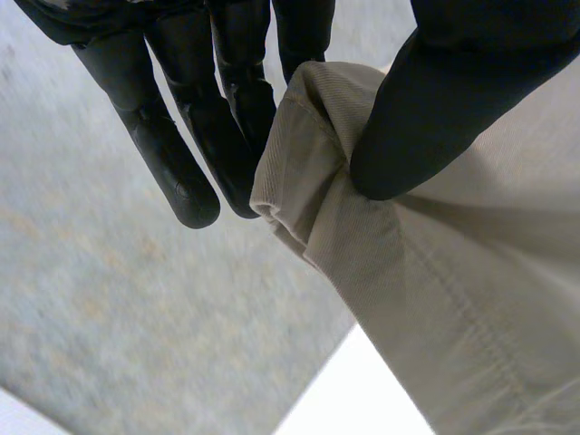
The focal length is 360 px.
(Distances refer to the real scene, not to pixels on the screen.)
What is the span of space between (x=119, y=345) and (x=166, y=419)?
0.525 feet

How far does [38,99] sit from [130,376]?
504 millimetres

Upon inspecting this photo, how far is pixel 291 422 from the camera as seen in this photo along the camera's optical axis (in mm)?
656

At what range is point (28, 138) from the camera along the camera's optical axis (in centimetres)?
59.2

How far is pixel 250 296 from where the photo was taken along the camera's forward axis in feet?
2.214

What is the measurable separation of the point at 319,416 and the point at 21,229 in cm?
59.4

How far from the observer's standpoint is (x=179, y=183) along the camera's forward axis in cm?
11.9

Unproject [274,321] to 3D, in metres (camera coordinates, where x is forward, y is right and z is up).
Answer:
(0.685, -0.032, -0.194)

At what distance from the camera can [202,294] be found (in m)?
0.655

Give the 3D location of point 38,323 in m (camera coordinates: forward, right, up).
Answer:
(0.594, -0.425, -0.175)

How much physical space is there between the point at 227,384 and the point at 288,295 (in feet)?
0.654

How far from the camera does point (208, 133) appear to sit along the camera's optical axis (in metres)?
0.128

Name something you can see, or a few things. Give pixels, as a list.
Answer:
- shorts (471,300)

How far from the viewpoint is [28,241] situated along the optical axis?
1.940ft

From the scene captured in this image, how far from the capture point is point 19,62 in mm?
589
